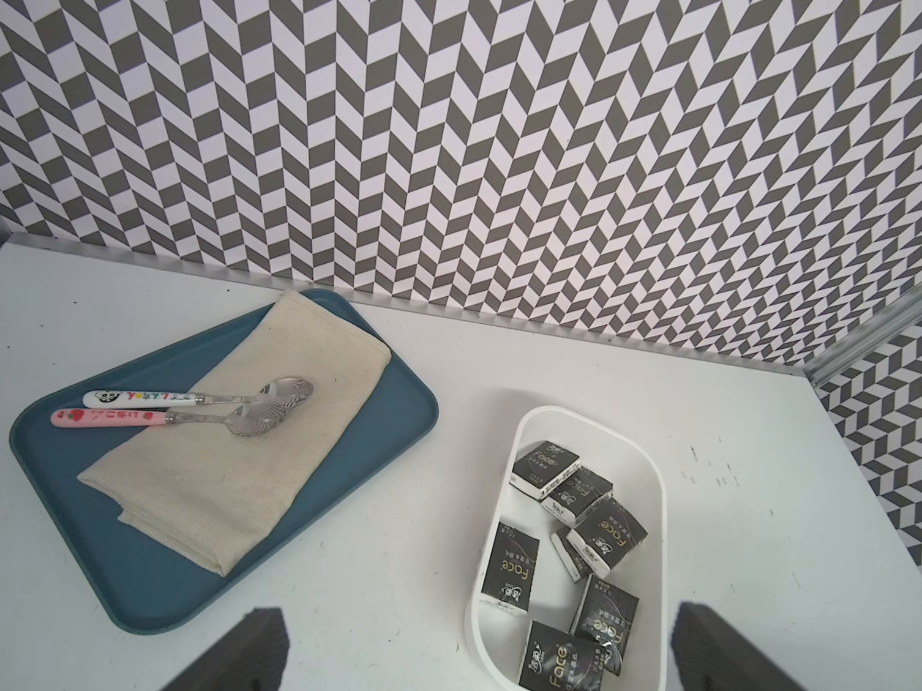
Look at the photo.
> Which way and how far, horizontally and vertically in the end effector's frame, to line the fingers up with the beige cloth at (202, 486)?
left: 211 millimetres, down: 156 millimetres
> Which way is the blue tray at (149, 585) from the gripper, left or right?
left
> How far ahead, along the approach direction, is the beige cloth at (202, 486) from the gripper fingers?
212 millimetres
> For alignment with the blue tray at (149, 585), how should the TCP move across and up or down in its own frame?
left: 231 millimetres, down: 195 millimetres
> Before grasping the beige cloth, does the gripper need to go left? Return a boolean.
true
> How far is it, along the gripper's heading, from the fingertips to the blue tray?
151 millimetres
